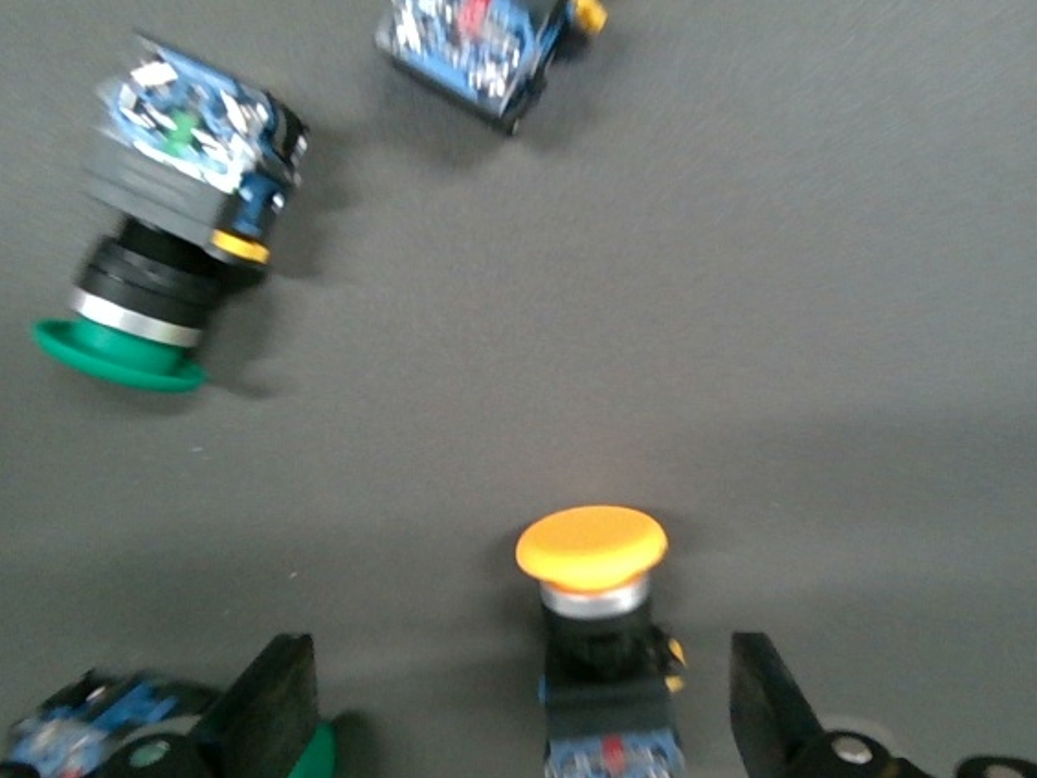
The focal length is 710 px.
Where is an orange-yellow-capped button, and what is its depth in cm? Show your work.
Location: (584, 547)
Endpoints: (516, 548), (665, 548)
Span in the image = 665 − 516 = 149 px
Physical span ≈ 3.9 cm
Distance = focal length × physical span ÷ span in the image = 710 × 3.9 ÷ 149 = 18.6 cm
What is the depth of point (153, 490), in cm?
20.6
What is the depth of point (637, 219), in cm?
19.4
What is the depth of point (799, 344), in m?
0.200
